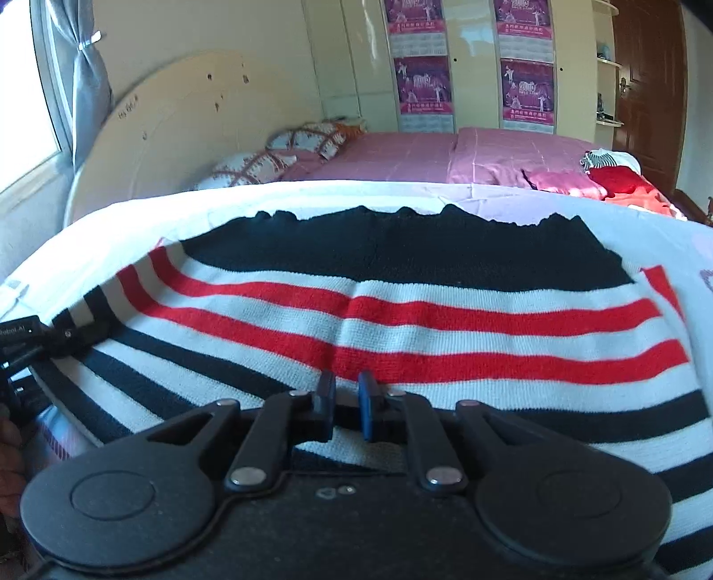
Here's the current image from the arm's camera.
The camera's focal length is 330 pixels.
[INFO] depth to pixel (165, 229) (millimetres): 407
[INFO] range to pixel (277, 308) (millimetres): 181
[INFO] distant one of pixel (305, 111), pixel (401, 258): pixel (305, 111)
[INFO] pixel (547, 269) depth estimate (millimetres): 202
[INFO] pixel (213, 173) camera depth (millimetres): 1136
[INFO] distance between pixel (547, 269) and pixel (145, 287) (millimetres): 321
